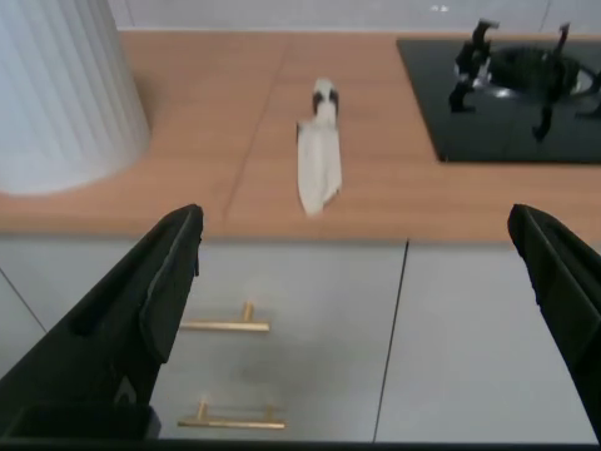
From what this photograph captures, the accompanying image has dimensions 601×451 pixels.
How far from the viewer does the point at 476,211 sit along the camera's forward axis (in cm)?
34.2

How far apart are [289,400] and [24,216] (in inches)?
17.02

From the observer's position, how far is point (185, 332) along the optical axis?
0.485 m

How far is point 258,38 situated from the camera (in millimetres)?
739

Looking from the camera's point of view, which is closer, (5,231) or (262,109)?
(5,231)

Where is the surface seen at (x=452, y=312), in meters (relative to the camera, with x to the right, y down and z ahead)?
(0.169, 0.097, 0.444)

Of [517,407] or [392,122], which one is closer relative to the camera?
[392,122]

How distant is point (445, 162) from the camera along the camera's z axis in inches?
15.55

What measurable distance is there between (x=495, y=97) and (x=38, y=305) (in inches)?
23.19

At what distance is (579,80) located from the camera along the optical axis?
536mm

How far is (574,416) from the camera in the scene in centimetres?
64.9

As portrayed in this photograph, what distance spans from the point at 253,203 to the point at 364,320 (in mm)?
199

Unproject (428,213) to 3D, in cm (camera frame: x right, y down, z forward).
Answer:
(10.9, -1.0, 34.2)

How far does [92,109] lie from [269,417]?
51.8cm

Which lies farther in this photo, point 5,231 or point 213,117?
point 213,117

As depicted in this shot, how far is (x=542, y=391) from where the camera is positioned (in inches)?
22.89

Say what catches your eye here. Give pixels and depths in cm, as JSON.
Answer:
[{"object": "knife", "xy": [319, 158], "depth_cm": 38.7}, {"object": "holder", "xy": [36, 87], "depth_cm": 32.1}]

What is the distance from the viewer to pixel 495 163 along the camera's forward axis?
1.284 feet
